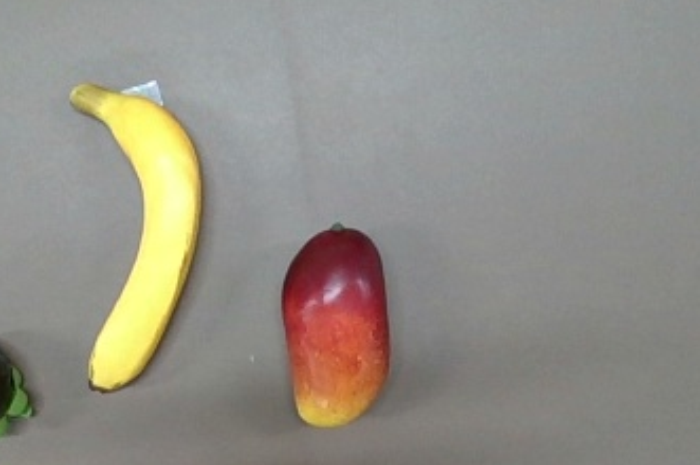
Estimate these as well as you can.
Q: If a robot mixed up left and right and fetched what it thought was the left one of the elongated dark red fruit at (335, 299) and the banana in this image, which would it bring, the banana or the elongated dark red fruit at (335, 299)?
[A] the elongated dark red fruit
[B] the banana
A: [A]
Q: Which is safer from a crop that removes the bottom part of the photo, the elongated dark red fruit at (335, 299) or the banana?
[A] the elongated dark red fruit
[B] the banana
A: [B]
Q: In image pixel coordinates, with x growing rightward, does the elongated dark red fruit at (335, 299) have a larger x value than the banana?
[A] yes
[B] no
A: [A]
